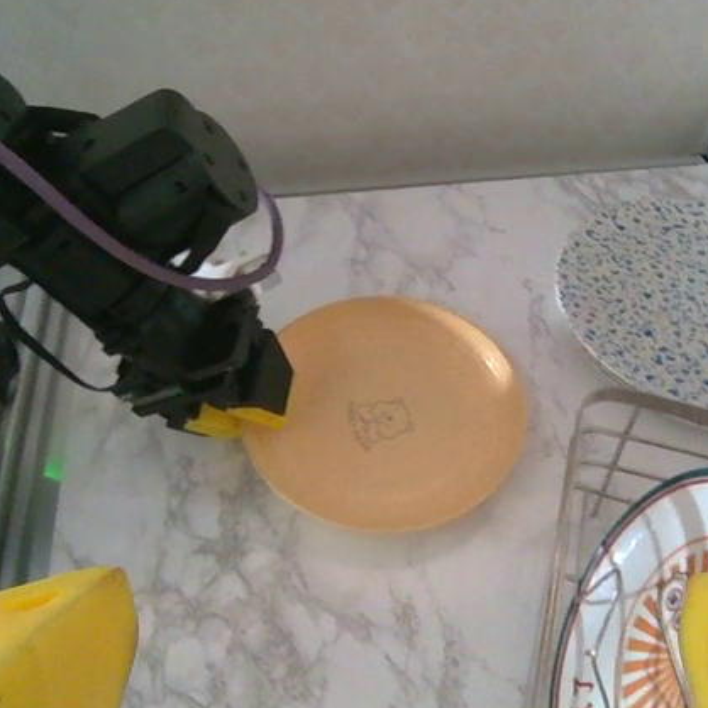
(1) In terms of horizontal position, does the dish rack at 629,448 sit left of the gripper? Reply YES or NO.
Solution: NO.
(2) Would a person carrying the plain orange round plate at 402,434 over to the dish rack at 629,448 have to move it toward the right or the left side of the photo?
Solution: right
